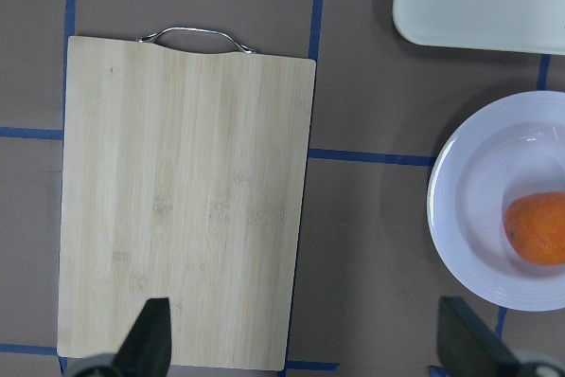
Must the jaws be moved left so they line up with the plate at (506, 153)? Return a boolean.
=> False
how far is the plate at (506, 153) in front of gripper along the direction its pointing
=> 290 mm.
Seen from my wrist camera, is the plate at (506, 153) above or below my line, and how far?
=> 23 mm up.
